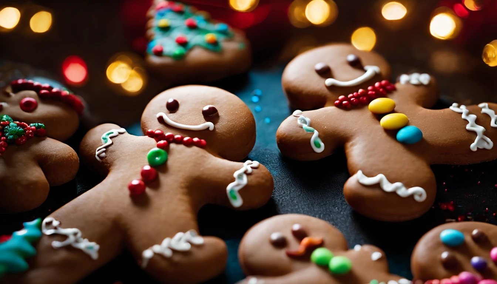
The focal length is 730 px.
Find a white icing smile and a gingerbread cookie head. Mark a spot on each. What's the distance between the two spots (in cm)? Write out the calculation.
White icing smile: at (185, 125), depth ≈ 24.2 cm
Gingerbread cookie head: at (204, 119), depth ≈ 24.4 cm
Difference in the image plane ≈ 0.7 cm
Depth difference = 24.4 − 24.2 = 0.2 cm
Distance = √(difference in the image plane² + depth difference²) = √(0.7² + 0.2²) = 0.7 cm
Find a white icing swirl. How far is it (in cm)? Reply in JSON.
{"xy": [392, 187], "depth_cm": 22.6}
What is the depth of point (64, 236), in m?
0.217
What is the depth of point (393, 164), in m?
0.233
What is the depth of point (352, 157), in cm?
23.9
